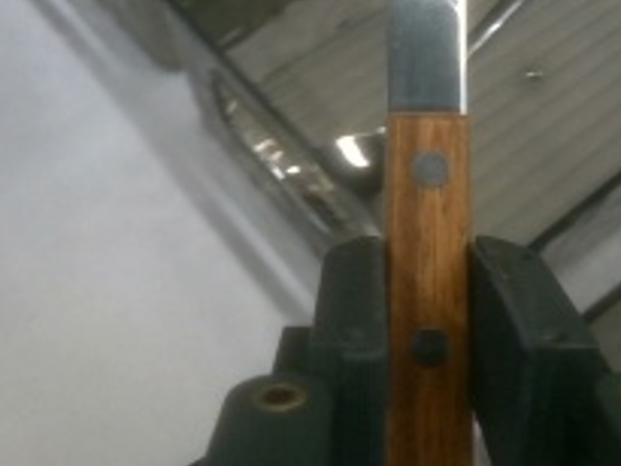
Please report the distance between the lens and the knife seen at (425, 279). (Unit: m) 0.085 meters
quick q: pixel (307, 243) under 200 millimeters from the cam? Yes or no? no
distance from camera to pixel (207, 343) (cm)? 24.0 centimeters
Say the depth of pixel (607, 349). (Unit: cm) 22.6 centimeters
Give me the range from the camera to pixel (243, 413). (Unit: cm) 6.4 centimeters
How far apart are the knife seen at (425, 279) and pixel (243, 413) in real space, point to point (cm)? 3.2 centimeters
